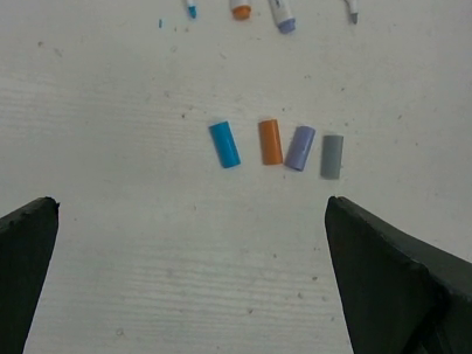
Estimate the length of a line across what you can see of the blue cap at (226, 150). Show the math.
Actual size ≈ 2.9 cm
Opposite edges: (218, 124), (232, 166)
Apparent size = √((232 − 218)² + (166 − 124)²) = 44 px
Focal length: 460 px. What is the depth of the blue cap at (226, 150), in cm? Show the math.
Distance from the camera = focal length × actual size / apparent size = 460 × 2.9 / 44 = 30.3 cm
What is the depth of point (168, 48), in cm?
30.5
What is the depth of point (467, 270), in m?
0.09
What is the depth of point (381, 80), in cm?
33.8
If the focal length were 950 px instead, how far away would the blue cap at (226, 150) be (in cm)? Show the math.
Distance from the camera = focal length × actual size / apparent size = 950 × 2.9 / 44 = 62.6 cm
